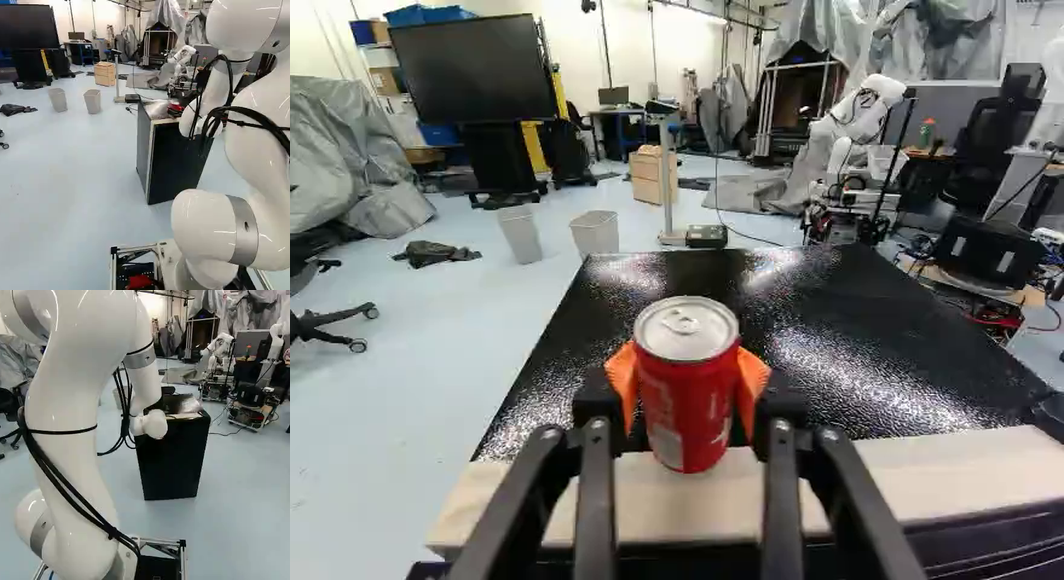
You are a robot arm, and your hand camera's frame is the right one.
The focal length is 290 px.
the wooden box near (648,178) depth estimate (m) ... 3.36
less depth (the screen near (470,68) vs the pale strip near (918,478)) ... pale strip
the black fridge near (823,301) depth value (m) ... 0.35
